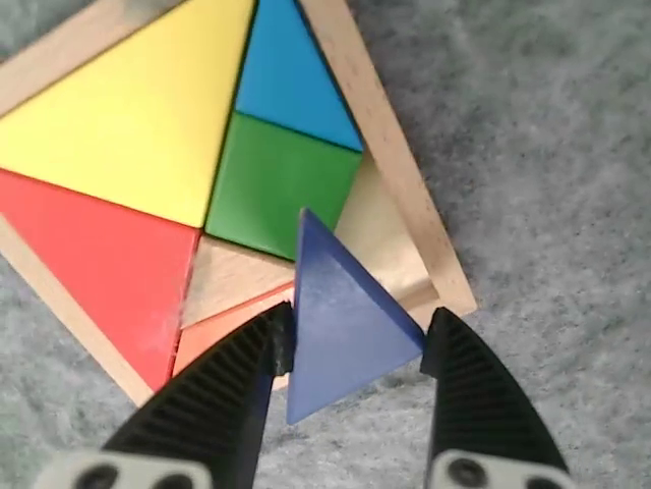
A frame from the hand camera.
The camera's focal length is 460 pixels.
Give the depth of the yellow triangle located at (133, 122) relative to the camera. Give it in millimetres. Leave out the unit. 134
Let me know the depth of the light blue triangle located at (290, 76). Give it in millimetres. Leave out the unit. 125
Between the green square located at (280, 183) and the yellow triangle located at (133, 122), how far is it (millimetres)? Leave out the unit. 45
